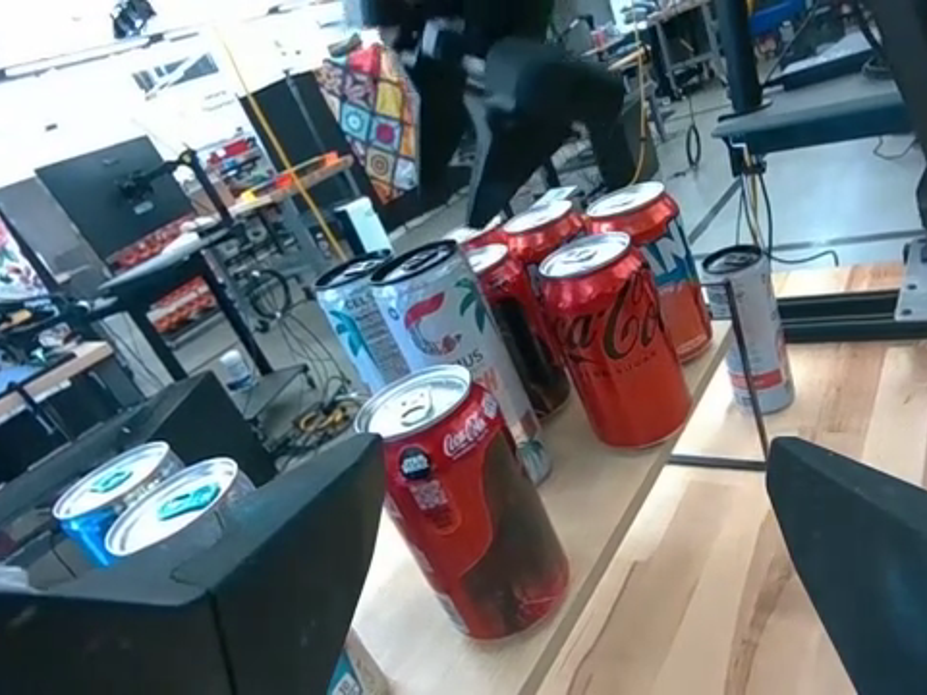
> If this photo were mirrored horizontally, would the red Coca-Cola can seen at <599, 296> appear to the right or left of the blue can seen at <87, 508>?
Left
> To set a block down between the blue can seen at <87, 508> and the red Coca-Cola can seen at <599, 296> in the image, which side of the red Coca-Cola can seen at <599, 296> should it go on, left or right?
Left
